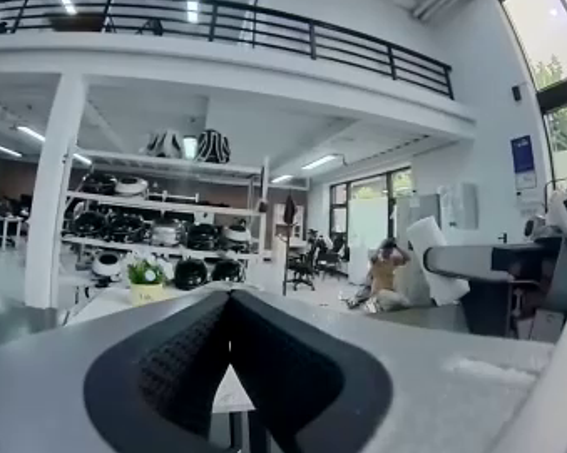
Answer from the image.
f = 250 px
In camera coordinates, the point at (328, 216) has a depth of 6.440 m.
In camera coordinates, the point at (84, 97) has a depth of 1.827 m.
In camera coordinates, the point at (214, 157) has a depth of 2.316 m.
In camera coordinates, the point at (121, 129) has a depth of 3.830 m.
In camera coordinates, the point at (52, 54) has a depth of 1.480 m.
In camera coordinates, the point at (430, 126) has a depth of 3.123 m.
